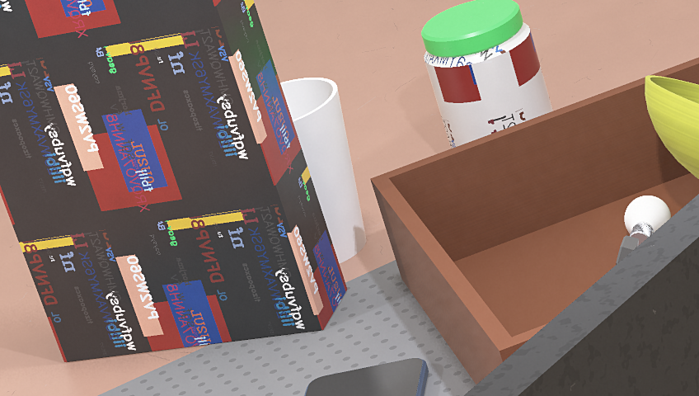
How far does the camera sit from the bulb near <645, 216>? In m, please.
1.56 meters

What's the camera's distance to the jar near <483, 69>? In m, please.
1.70 meters

distance from camera to the spot at pixel <648, 216>? In m, please.
1.56 meters

Now find how far the bulb near <645, 216> is from the jar near <483, 69>. In m, please.
0.20 meters

please estimate depth for the spot at pixel <261, 328>
In m, please.
1.62 meters

In this picture, how far from the camera is the spot at pixel <676, 126>? In m, please.
1.49 meters

What depth does the camera see the spot at pixel <677, 186> at? In m, please.
1.64 meters

need distance the spot at pixel <166, 192> to the spot at pixel <261, 328>
In m, please.
0.11 meters

